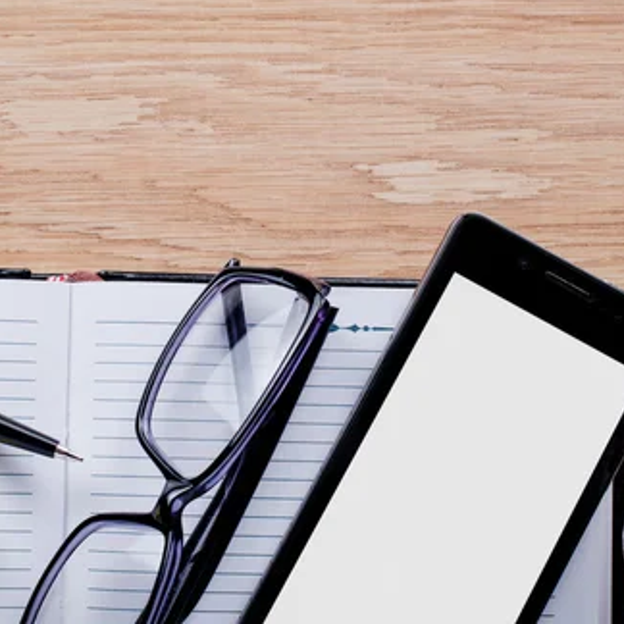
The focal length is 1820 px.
| the eyeglass lens located at (224, 370) tip-to-tip length | 51 mm |
| the eyeglass lens located at (224, 370) distance from lens | 453 mm |
